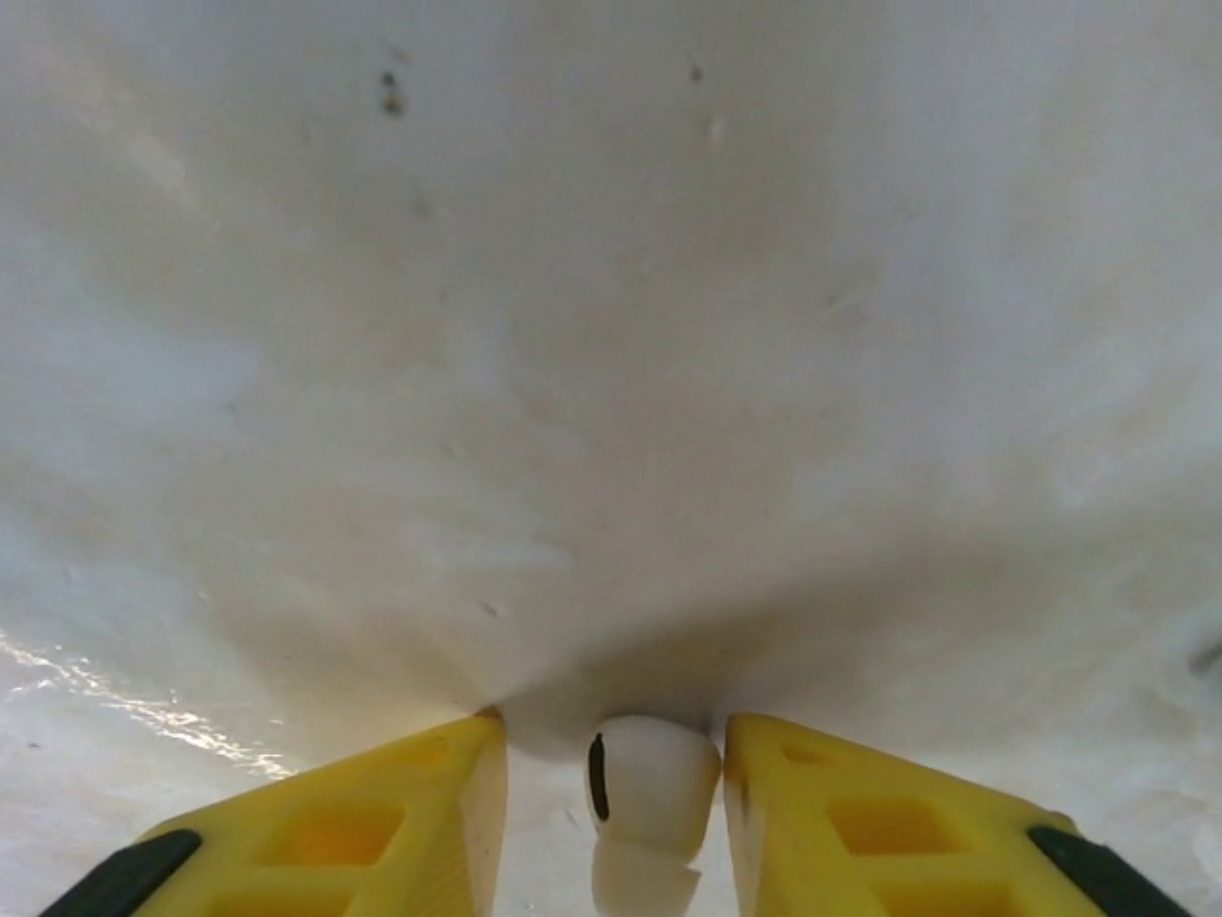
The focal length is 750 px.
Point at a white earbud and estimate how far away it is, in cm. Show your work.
Position in the image: (652, 768)
Endpoints: (588, 767), (711, 801)
Size in the image = √((711 - 588)² + (801 - 767)²) = 128 px
Physical size ≈ 1.5 cm
Depth = focal length · physical size / size in the image = 750 · 1.5 / 128 = 8.8 cm
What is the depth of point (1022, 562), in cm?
7.9
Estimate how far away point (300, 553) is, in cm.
6.7
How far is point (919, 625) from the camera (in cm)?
8.5
